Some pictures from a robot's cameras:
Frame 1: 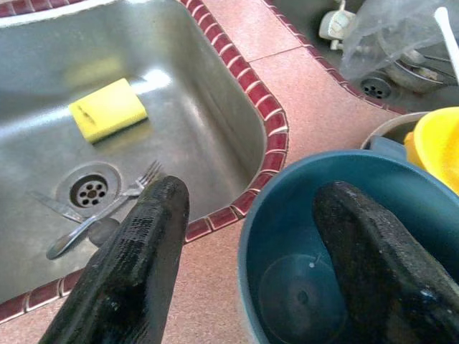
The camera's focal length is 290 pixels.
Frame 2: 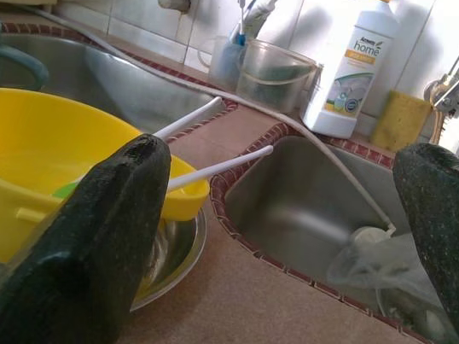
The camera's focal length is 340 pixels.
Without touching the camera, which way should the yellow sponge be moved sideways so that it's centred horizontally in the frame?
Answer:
left
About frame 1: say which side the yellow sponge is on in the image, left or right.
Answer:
left
